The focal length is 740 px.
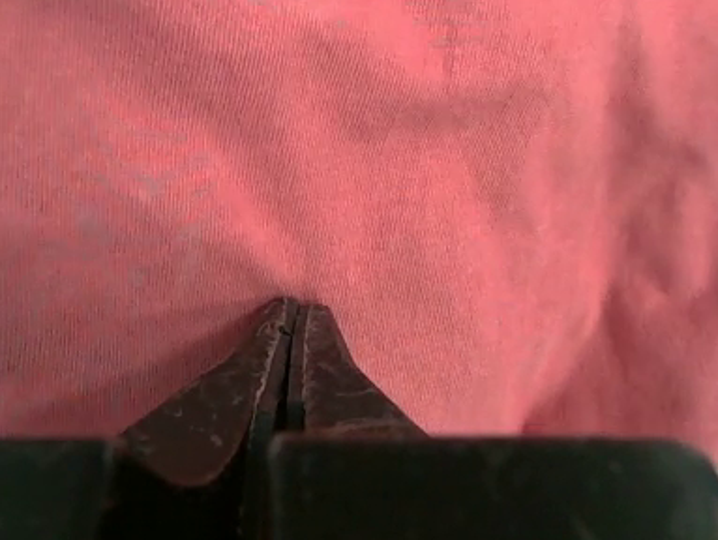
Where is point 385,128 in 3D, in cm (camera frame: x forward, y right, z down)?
(14.1, 0.5, -2.7)

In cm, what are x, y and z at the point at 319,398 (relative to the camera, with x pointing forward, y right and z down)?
(9.4, -0.5, 1.6)

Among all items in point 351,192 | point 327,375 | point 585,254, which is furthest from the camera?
point 585,254

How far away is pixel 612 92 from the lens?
16.1 cm

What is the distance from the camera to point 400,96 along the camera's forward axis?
5.49 inches

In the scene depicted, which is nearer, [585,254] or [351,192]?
[351,192]

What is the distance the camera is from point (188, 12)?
0.116 metres

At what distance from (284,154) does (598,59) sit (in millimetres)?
72

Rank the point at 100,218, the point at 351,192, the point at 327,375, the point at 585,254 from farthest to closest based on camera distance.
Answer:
the point at 585,254 → the point at 351,192 → the point at 100,218 → the point at 327,375

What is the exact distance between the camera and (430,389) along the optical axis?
166 millimetres

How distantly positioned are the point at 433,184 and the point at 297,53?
0.041m

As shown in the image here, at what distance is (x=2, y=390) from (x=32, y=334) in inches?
0.47

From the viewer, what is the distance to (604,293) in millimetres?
184

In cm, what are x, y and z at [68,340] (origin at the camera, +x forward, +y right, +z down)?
(12.9, -5.2, 1.2)

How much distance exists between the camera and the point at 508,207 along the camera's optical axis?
16.0cm

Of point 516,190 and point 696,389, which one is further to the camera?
point 696,389

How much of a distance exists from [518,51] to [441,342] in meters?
0.063

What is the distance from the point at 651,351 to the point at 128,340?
0.128 metres

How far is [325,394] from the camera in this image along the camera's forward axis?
0.096 meters

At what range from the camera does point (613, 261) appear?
7.15 inches

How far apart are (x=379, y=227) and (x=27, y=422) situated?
0.248 feet

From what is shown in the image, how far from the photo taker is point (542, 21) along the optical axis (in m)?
0.146
